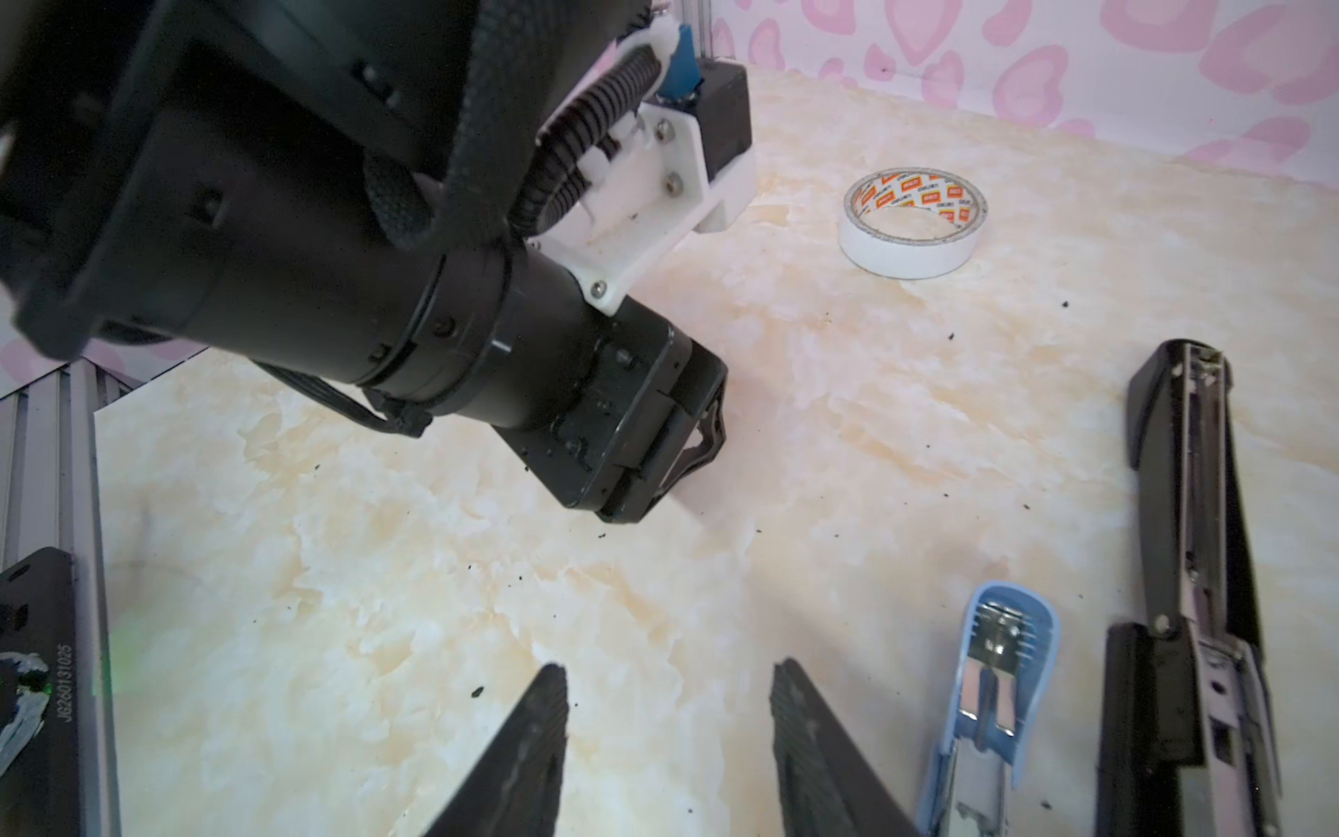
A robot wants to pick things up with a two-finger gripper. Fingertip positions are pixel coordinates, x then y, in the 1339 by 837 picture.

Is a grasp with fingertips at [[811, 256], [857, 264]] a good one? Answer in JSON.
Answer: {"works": false, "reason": "finger_hits_object"}

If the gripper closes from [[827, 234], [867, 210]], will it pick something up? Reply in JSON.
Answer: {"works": false, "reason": "finger_hits_object"}

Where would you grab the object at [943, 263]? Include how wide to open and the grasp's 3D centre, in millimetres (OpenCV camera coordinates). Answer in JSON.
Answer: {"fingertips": [[829, 209], [877, 220]], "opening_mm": 36, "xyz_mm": [142, -144, 353]}

